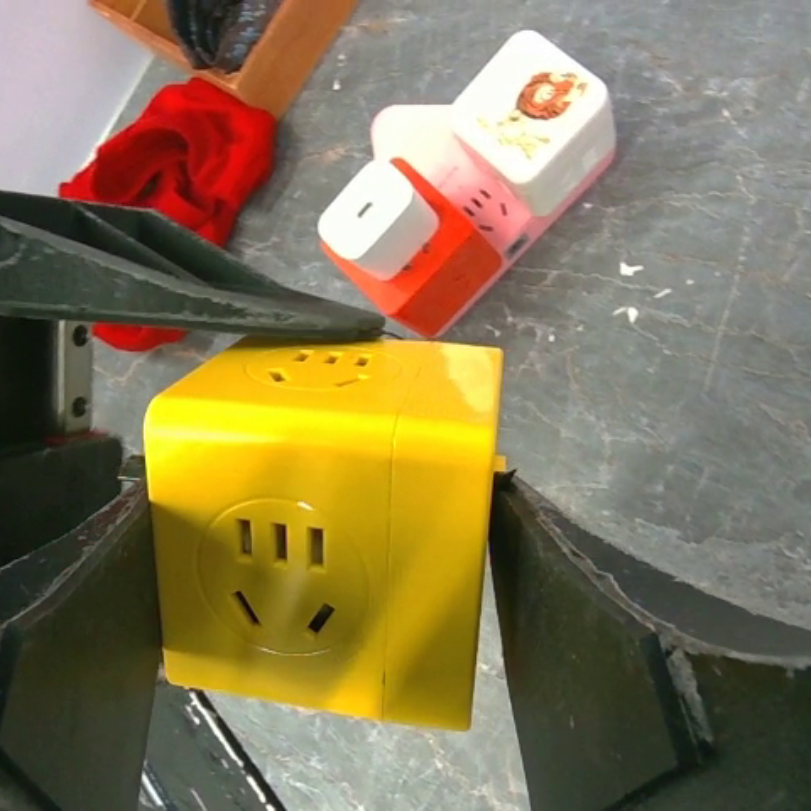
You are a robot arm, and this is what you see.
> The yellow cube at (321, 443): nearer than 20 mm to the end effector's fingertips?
nope
